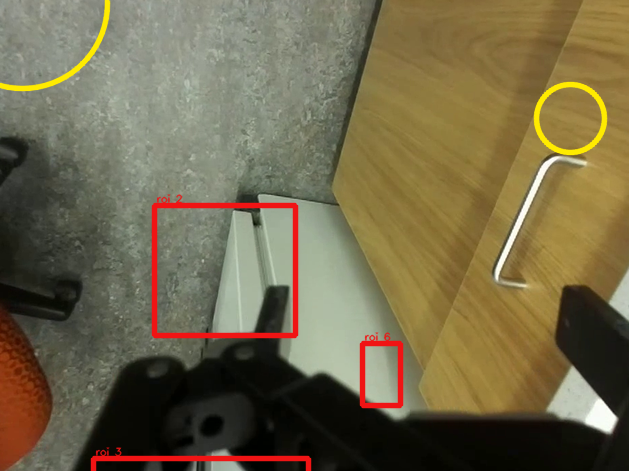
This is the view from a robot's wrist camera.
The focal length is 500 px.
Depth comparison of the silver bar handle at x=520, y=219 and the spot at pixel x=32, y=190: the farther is the spot at pixel x=32, y=190.
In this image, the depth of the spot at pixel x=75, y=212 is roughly 113.0 cm.
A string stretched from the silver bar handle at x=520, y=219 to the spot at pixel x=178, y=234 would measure 94.6 cm.
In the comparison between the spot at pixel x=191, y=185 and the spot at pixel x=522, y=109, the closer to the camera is the spot at pixel x=522, y=109.
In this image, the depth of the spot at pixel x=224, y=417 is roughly 11.5 cm.
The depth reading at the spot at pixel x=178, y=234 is 118.5 cm.
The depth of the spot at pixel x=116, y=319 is 126.6 cm.
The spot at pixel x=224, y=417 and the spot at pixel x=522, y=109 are 41.7 cm apart.
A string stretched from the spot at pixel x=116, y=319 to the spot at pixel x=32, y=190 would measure 37.1 cm.
